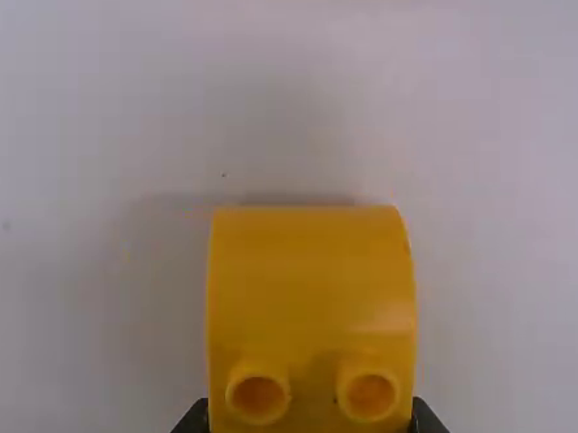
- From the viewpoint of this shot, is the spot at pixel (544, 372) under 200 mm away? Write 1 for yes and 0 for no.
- 1
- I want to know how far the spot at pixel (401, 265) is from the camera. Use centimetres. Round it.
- Somewhere near 8 cm.
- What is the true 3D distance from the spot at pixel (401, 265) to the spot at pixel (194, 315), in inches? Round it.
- Roughly 2 in.
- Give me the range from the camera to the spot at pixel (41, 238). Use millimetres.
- Looks like 97 mm.
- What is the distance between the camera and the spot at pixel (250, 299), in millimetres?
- 74 mm, roughly.
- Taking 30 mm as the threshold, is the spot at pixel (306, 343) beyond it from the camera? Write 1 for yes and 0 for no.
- 1
